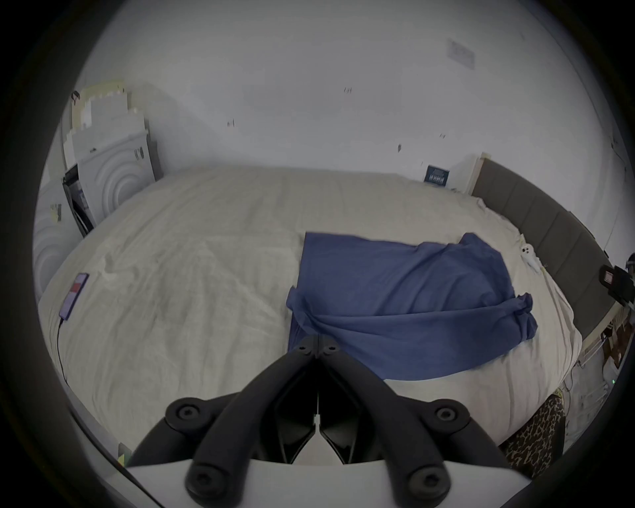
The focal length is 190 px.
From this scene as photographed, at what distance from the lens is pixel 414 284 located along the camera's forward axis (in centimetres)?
34.8

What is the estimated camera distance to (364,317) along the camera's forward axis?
0.284 metres

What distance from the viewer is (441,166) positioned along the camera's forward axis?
3.122ft

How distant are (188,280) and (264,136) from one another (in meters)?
0.922

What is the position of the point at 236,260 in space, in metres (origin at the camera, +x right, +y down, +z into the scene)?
(-0.167, 0.013, 0.361)

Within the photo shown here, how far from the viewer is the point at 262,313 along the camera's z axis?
0.924ft

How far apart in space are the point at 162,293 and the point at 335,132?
3.392ft

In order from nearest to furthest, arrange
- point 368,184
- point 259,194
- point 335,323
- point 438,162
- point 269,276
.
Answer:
point 335,323 → point 269,276 → point 259,194 → point 368,184 → point 438,162

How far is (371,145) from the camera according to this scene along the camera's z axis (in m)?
0.917

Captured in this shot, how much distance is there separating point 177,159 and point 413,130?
1.518 metres

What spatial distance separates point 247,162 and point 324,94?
592 millimetres

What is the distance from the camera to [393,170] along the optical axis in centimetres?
100.2

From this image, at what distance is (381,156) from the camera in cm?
95.4

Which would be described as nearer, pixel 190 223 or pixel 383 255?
pixel 383 255

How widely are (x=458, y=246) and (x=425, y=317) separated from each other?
296 mm

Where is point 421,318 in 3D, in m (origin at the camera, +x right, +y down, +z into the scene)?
(0.177, 0.110, 0.279)

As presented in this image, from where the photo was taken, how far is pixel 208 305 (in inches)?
10.94

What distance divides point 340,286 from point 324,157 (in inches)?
34.65

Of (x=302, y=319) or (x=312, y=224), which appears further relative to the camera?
(x=312, y=224)

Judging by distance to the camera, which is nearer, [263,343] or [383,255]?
[263,343]

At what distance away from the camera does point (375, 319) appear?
0.279m

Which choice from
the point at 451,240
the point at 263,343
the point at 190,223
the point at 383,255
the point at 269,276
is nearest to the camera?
the point at 263,343

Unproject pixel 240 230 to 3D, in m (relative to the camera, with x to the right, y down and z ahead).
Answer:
(-0.192, -0.060, 0.439)
